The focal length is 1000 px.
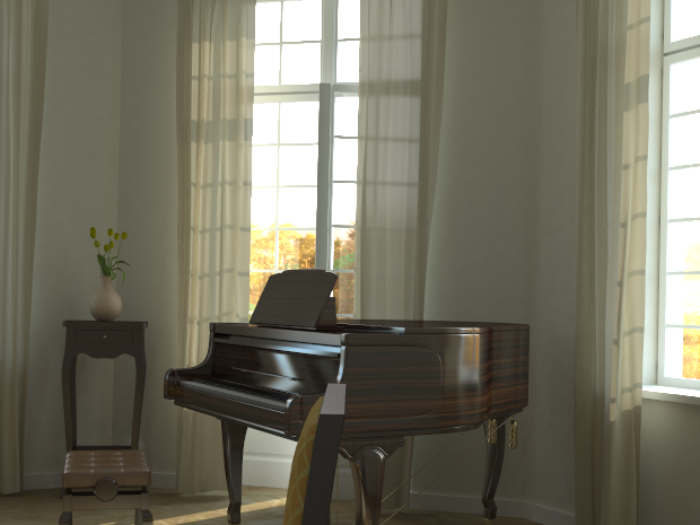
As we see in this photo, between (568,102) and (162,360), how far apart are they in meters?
3.12

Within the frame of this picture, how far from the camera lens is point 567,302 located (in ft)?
19.0

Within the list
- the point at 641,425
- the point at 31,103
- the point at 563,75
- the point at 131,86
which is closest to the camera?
the point at 641,425

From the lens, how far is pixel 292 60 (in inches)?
272

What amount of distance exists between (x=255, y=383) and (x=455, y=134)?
7.52ft

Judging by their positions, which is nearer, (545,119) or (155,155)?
(545,119)

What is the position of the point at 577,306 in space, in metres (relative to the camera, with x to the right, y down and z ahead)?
(1.22, 0.24, 5.39)

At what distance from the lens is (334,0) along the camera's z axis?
6.81m

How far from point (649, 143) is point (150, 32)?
3.40 m

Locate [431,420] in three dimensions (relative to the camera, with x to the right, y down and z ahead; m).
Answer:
(0.35, 0.67, 4.26)

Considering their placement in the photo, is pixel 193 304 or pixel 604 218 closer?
pixel 604 218

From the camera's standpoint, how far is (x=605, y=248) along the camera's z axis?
17.6 ft

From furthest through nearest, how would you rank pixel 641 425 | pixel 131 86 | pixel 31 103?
pixel 131 86
pixel 31 103
pixel 641 425

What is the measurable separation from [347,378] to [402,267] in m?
2.21

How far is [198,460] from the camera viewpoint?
645 cm

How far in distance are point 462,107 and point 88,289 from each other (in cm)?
276

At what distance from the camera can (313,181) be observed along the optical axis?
6828 mm

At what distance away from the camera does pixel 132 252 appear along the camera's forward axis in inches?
268

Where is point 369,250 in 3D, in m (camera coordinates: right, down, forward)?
(0.12, -0.08, 6.12)

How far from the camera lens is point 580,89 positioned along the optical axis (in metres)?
5.47

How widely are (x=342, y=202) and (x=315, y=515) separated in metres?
4.79

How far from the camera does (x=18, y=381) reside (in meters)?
6.35

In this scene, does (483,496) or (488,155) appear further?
(488,155)
